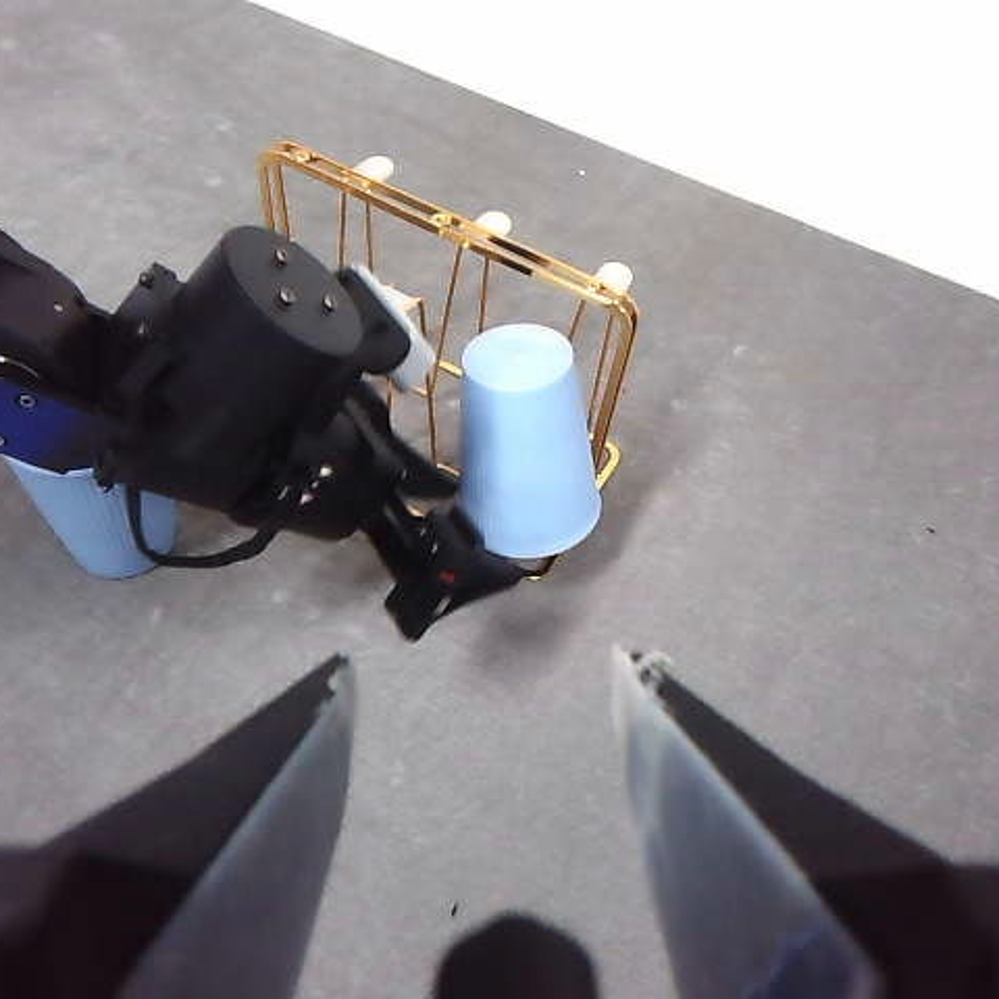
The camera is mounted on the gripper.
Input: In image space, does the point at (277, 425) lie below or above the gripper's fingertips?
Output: above
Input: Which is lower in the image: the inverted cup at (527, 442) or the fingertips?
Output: the fingertips
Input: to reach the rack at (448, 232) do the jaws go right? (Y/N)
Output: N
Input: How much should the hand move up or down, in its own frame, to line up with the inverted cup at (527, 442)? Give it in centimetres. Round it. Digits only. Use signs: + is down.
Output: 6
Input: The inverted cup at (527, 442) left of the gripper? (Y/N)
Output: N
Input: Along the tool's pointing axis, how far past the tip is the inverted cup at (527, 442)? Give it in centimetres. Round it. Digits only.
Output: 31
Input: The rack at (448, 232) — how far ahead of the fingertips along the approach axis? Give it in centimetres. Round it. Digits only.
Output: 36
